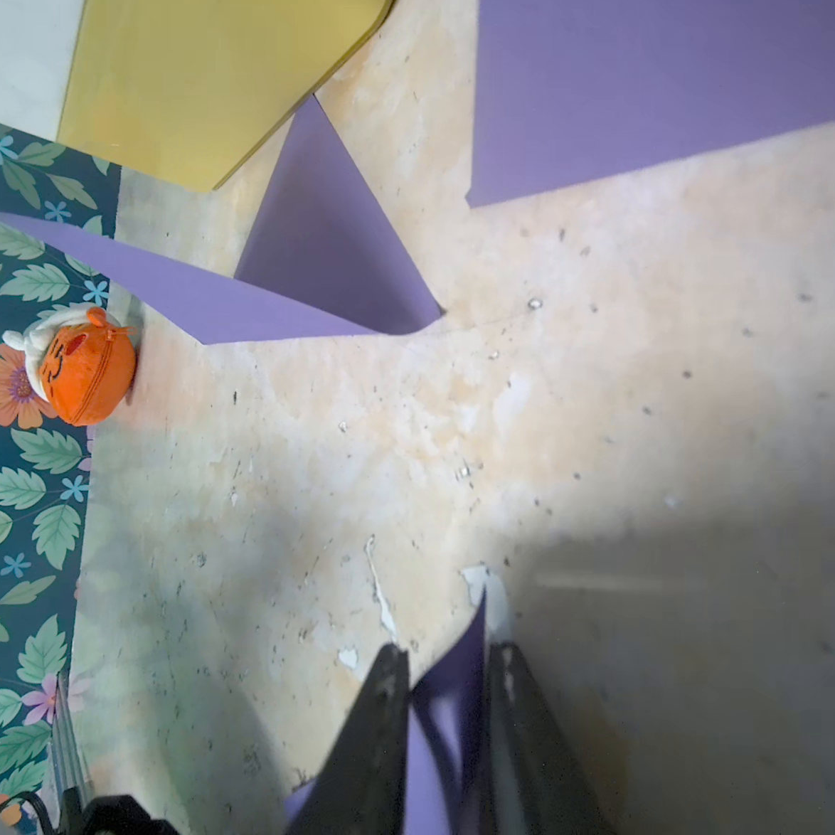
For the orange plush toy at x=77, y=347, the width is 9.7 cm.
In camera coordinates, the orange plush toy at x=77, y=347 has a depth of 39.9 cm.
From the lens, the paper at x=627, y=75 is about 9.5 cm away.
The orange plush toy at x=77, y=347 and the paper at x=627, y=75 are 45.4 cm apart.
